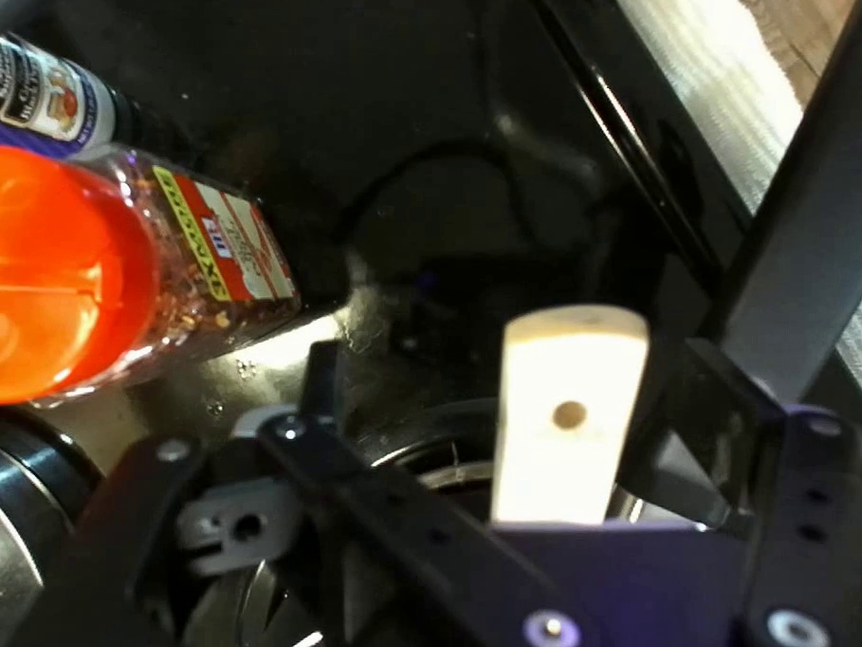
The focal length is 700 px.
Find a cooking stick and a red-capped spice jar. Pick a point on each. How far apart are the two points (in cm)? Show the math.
Cooking stick: pixel (568, 438), depth ≈ 14.2 cm
Red-capped spice jar: pixel (9, 278), depth ≈ 14.9 cm
Offset across the image ≈ 12.2 cm
Depth offset = 14.9 - 14.2 = 0.7 cm
Straight-line distance = √(offset across the image² + depth offset²) = √(12.2² + 0.7²) = 12.2 cm
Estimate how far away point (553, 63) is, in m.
0.278
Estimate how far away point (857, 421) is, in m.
0.267
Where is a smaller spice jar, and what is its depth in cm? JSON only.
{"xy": [28, 97], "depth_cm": 24.2}
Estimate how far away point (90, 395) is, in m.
0.328
